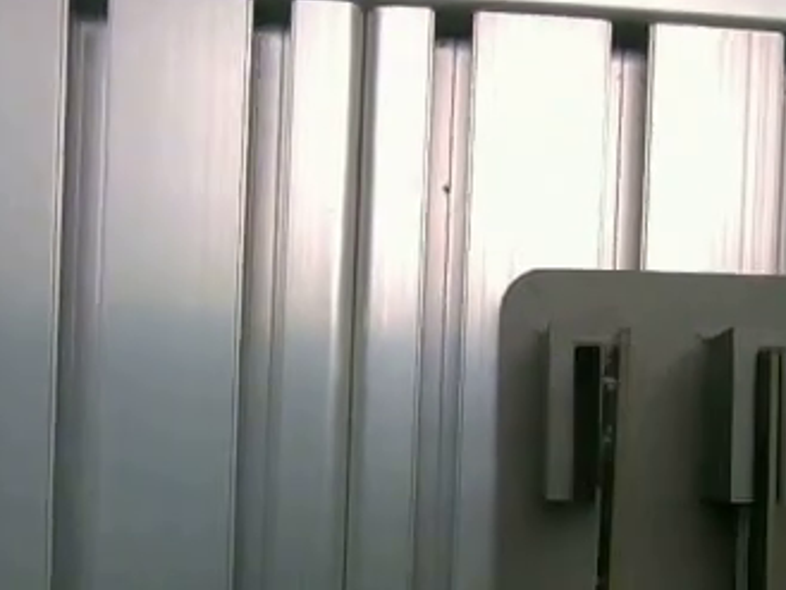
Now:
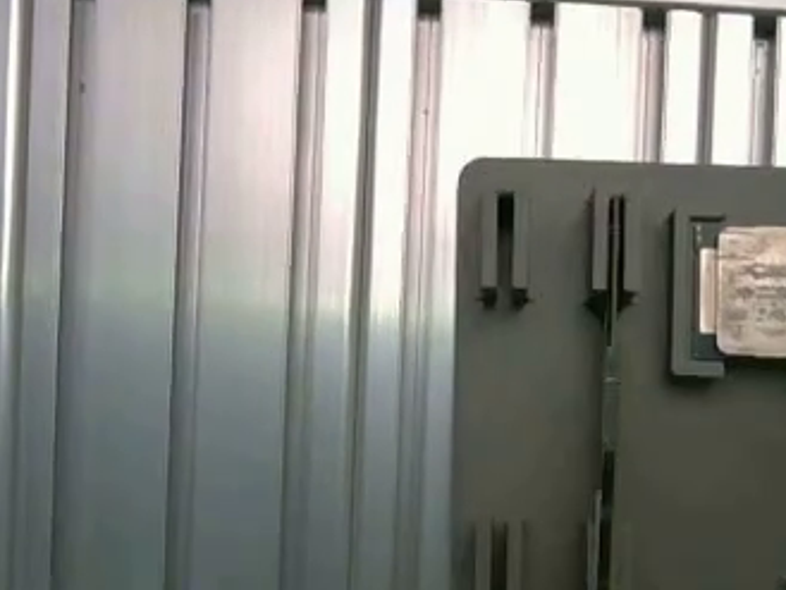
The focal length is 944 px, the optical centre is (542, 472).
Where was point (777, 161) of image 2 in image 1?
out of view
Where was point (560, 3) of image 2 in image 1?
[658, 23]
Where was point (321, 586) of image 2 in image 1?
out of view
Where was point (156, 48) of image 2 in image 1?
[21, 92]
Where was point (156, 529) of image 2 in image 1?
out of view
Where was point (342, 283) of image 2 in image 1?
[321, 462]
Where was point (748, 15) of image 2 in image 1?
out of view
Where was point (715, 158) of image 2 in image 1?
out of view
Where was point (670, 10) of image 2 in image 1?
out of view
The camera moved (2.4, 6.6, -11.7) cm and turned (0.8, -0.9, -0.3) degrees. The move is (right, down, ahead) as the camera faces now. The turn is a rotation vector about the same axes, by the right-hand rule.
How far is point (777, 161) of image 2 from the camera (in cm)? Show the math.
Match in image 1: out of view, so can't triangulate
Estimated depth ≈ 33.2 cm
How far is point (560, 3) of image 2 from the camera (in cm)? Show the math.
Match in image 1: (658, 23)
Lens distortion: small
Corrected for the turn = (658, 23) rotated by (-0.8, 0.9, 0.3) degrees = (675, 39)
Parallax in x = 675 - 560 = 115 px
Pixels from centre = 675 - 542 = 133 px
Depth = (focal length · move right - pixels from centre · move ahead) / parallax = (944 · 2.4 - 133 · (-11.7)) / 115 = (2265.6 - (-1556.1)) / 115 = 3821.7 / 115 = 33.2 cm
